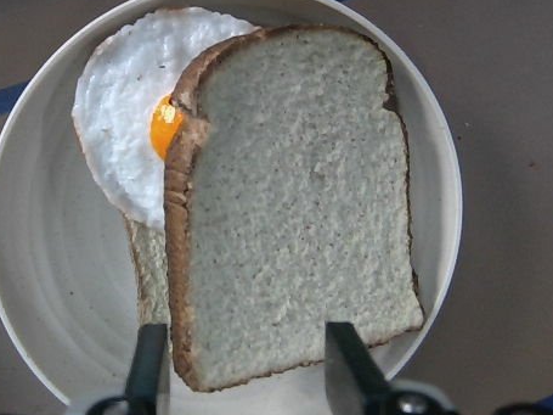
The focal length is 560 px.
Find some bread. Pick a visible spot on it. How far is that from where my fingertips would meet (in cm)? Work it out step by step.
Where the fingertips would meet: at (246, 360), depth ≈ 16.0 cm
Bread: at (287, 207), depth ≈ 21.8 cm
Ahead = object depth − fingertip depth = 21.8 − 16.0 = 5.8 cm
Right of the fingertips ≈ 2.0 cm
Down from the fingertips ≈ -3.7 cm
Straight-line distance = √(ahead² + right² + down²) = √(5.8² + 2.0² + (-3.7)²) = 7.2 cm
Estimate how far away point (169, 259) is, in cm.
20.6
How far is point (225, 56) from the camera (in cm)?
20.0
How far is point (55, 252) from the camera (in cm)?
23.9
